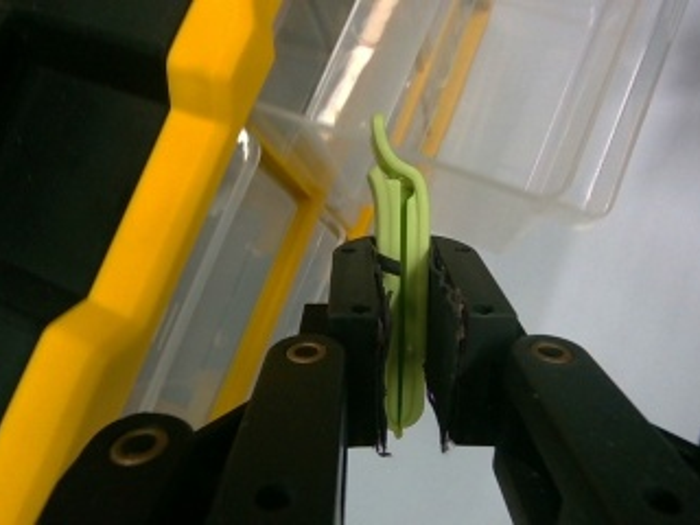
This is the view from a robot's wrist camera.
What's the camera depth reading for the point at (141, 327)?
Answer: 11.3 centimetres
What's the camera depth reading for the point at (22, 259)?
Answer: 11.8 centimetres
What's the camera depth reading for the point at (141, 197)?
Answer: 11.5 centimetres
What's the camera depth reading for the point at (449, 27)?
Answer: 32.3 centimetres
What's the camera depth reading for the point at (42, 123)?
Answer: 12.4 centimetres
